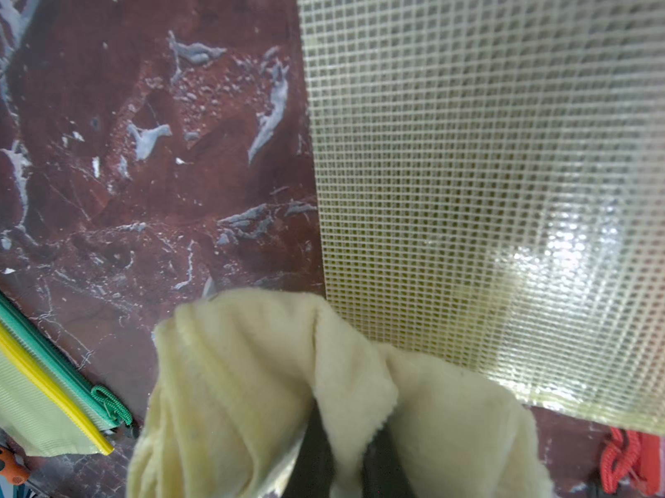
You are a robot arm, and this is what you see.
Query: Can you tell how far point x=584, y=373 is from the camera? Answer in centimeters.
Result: 10.8cm
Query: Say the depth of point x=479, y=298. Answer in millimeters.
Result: 108mm
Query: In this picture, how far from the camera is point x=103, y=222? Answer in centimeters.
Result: 15.7cm
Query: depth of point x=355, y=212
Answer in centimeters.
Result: 11.0cm
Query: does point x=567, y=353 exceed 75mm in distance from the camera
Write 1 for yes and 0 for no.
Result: 1
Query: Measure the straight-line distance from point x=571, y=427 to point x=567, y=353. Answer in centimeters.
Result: 4.2cm
